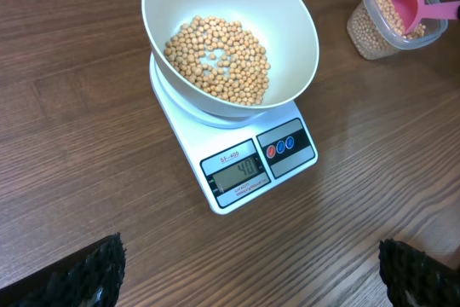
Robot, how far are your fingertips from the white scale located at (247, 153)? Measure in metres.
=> 0.216
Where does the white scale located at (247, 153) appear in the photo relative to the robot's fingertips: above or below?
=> above
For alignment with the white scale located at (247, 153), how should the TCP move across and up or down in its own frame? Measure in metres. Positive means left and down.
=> (0.012, 0.062)
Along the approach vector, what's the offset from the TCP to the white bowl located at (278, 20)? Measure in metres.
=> 0.272
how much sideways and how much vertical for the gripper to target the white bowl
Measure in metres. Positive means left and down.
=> (-0.022, -0.071)
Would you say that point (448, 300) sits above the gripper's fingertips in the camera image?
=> no
